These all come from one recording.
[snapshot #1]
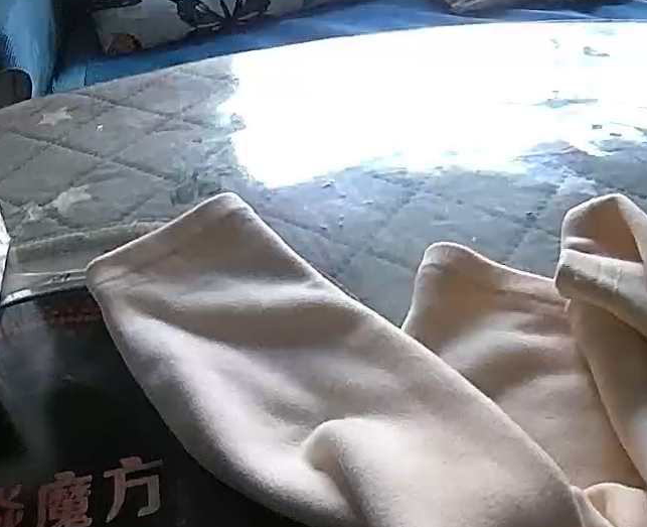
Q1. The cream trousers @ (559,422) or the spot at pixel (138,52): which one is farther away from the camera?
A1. The spot at pixel (138,52)

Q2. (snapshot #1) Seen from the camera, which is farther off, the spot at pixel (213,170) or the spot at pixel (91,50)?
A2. The spot at pixel (91,50)

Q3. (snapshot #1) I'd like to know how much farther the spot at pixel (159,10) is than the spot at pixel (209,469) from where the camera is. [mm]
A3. 1202 mm

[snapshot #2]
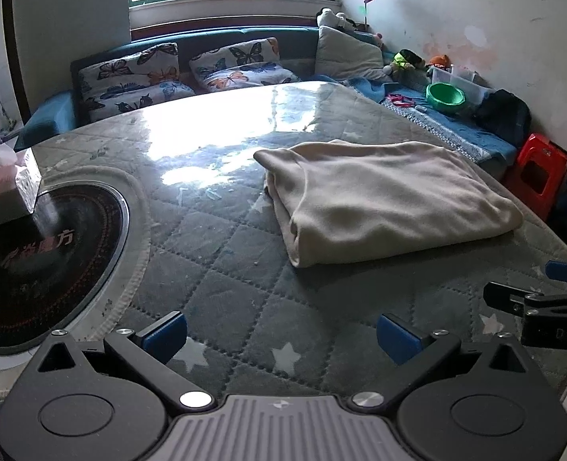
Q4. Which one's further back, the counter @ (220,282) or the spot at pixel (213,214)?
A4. The spot at pixel (213,214)

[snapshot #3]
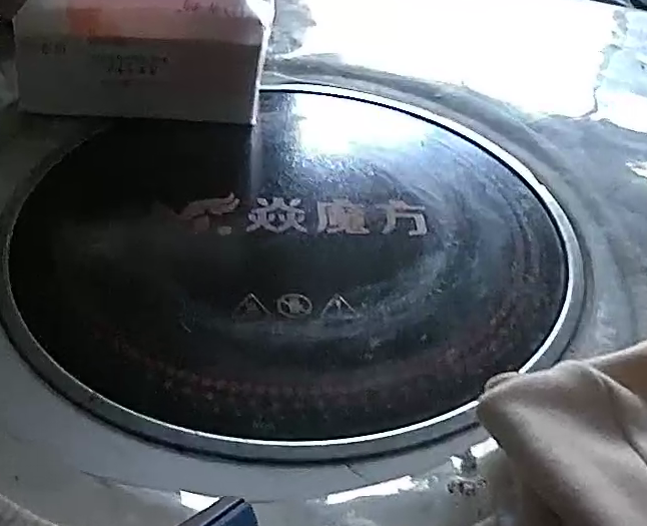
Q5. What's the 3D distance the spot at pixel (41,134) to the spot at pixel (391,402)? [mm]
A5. 226 mm

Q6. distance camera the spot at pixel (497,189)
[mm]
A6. 338 mm

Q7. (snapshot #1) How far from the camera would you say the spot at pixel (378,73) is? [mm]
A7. 462 mm

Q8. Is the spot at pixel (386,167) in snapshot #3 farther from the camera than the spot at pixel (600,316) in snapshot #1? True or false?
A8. True

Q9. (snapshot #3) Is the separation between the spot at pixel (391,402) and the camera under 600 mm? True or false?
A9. True

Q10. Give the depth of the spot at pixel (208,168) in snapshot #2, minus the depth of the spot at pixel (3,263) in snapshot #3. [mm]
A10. 58 mm

